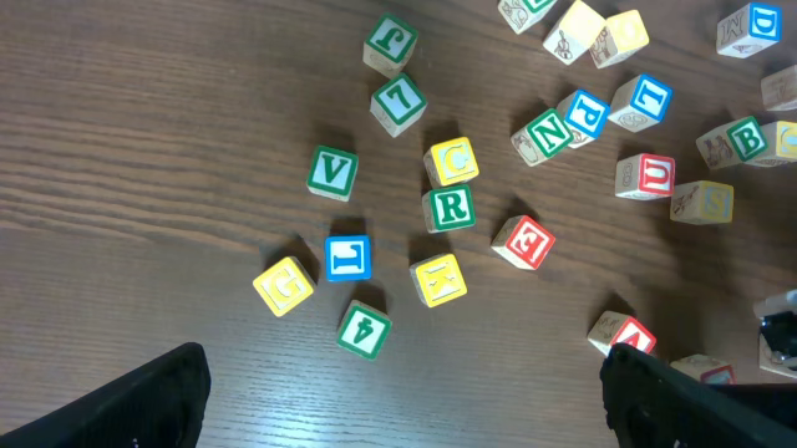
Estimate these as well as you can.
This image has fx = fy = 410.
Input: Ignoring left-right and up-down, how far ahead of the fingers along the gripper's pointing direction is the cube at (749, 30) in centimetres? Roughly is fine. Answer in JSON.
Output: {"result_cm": 30}
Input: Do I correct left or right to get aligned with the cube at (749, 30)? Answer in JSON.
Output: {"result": "right"}
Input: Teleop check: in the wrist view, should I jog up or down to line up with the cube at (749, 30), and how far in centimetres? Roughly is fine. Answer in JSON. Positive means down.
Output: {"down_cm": -7}
